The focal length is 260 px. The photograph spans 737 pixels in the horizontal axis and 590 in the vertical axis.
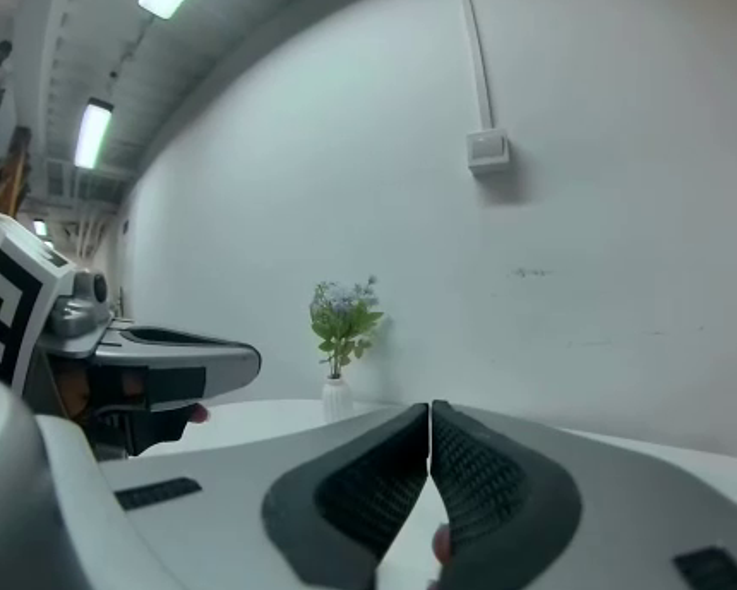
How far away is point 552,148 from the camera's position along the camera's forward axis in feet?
1.234

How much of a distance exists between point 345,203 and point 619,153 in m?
0.648

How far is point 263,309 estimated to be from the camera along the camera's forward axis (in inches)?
35.07

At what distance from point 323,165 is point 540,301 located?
2.216 ft

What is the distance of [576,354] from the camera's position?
38.0cm

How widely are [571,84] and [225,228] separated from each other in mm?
1248

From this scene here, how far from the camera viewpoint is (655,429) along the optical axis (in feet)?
0.920

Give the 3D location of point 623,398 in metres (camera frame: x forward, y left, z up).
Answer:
(0.325, -0.463, -0.216)

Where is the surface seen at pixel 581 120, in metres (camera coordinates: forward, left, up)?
(0.332, -0.408, 0.352)

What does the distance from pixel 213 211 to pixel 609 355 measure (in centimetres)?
147.4

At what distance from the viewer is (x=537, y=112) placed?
1.256 feet

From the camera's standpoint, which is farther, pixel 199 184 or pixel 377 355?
pixel 199 184

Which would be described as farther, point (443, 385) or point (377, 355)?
point (377, 355)

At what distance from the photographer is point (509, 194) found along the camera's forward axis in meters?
0.437

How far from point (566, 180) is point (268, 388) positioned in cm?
105.5

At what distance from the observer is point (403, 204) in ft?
1.881

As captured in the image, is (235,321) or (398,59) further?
(235,321)

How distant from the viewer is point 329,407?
48.6 cm

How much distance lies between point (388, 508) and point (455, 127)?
0.637 m

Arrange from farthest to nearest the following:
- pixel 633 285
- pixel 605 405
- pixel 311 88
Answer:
pixel 311 88 > pixel 605 405 > pixel 633 285

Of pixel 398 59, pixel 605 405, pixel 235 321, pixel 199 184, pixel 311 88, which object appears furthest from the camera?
pixel 199 184

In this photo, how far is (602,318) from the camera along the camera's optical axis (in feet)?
1.145

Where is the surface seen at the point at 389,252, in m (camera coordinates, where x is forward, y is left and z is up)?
(0.600, -0.048, 0.098)
